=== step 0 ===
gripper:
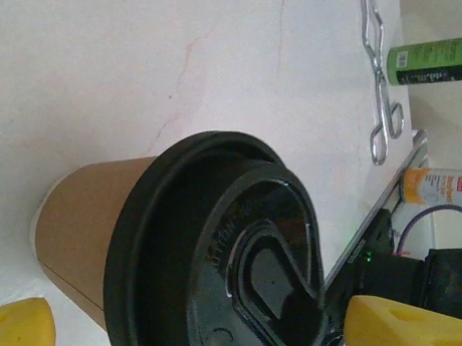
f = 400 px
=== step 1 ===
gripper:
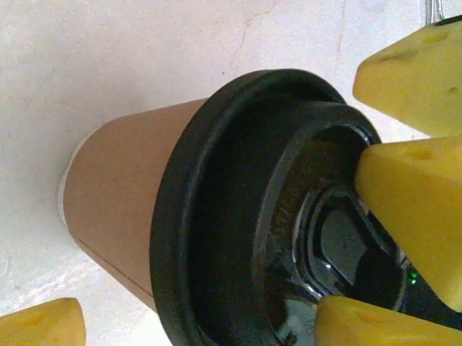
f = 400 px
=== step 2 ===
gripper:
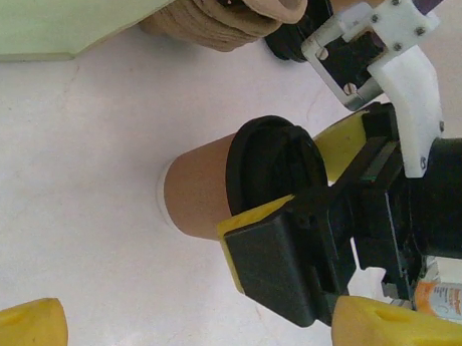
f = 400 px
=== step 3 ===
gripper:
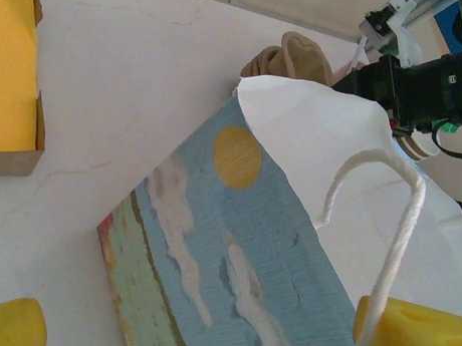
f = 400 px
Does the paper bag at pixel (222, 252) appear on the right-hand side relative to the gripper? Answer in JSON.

{"estimate": true}

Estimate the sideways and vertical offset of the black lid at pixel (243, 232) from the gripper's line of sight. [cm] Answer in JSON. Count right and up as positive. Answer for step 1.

{"right_cm": 0.9, "up_cm": 2.6}

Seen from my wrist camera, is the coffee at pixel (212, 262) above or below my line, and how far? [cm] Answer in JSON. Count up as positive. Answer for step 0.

{"up_cm": 0.3}

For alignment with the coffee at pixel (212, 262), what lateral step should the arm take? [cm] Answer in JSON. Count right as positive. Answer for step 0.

{"right_cm": 0.4}

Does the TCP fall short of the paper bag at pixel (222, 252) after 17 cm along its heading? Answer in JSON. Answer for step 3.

{"estimate": false}

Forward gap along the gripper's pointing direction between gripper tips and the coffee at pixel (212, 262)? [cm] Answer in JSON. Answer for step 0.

{"estimate_cm": 1.7}

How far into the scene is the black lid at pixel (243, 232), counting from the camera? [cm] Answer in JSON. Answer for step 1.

{"estimate_cm": 8.0}

